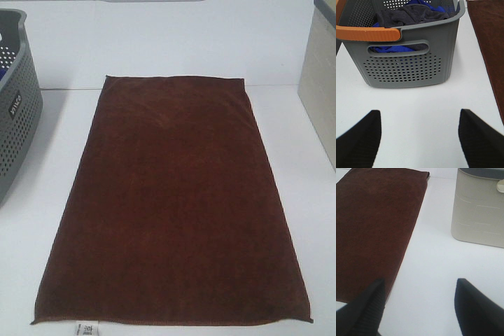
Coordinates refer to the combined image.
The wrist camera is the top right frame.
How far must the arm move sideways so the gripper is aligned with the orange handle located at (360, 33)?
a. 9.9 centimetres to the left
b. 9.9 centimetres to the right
a
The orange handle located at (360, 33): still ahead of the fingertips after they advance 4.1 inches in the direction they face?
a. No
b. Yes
b
